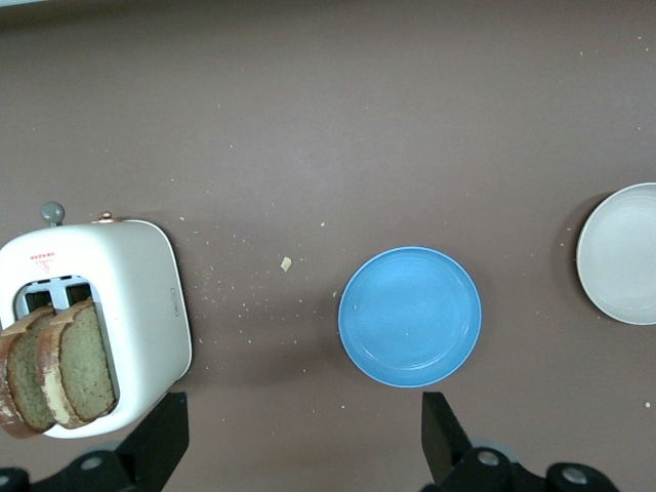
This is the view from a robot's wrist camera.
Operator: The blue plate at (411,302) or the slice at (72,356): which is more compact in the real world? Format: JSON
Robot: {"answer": "slice"}
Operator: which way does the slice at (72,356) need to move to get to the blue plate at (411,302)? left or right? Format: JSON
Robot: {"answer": "right"}
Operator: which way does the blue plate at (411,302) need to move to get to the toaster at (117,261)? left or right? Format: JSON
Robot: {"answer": "left"}
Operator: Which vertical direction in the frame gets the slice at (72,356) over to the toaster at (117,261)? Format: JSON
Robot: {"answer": "up"}
